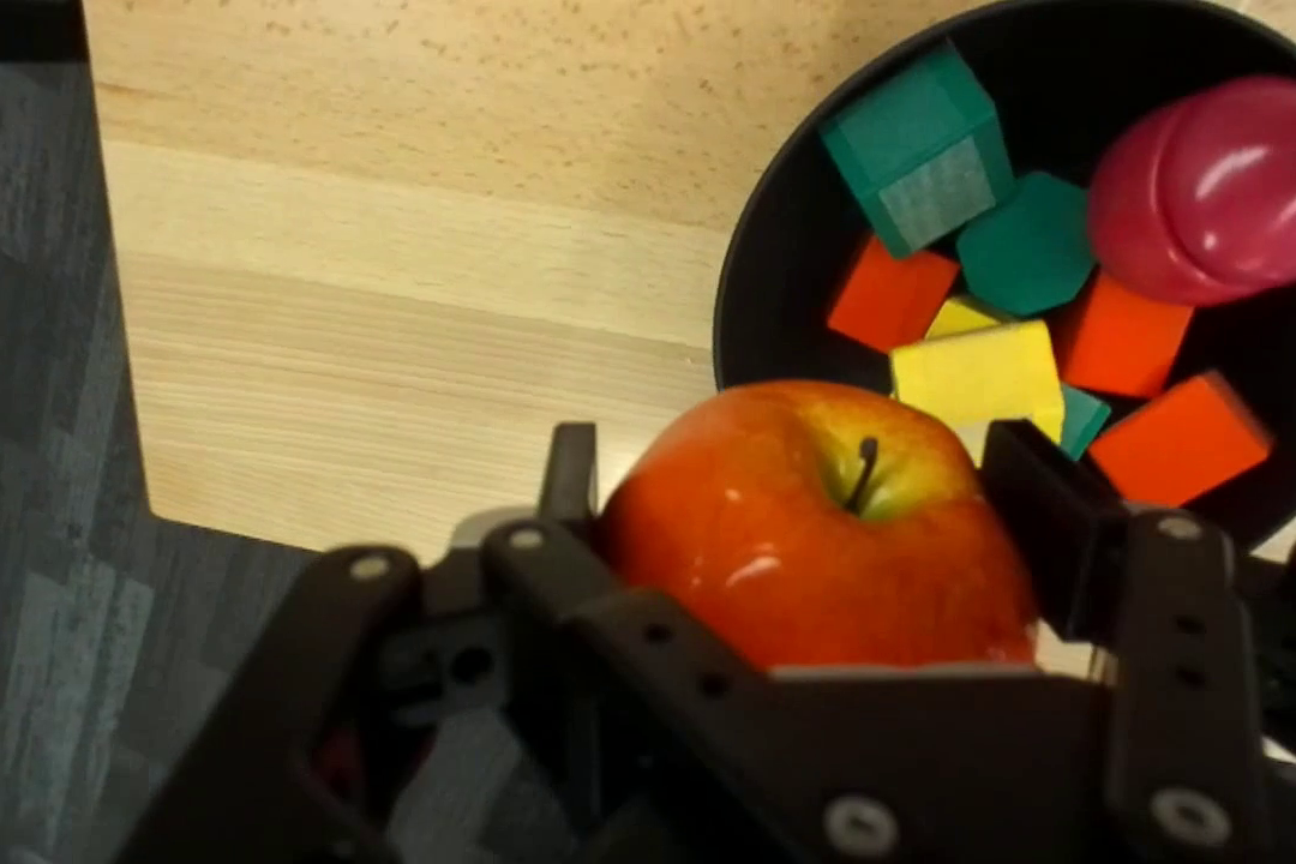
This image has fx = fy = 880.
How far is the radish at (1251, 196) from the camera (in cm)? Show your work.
Physical size ≈ 5.0 cm
Edge pixels: (1251, 76), (1251, 295)
Size in pixels = 295 − 76 = 219 px
Distance from the camera = focal length × physical size / size in pixels = 880 × 5.0 / 219 = 20.1 cm
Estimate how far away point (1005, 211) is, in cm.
24.5
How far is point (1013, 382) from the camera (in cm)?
23.2
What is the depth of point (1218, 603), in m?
0.10
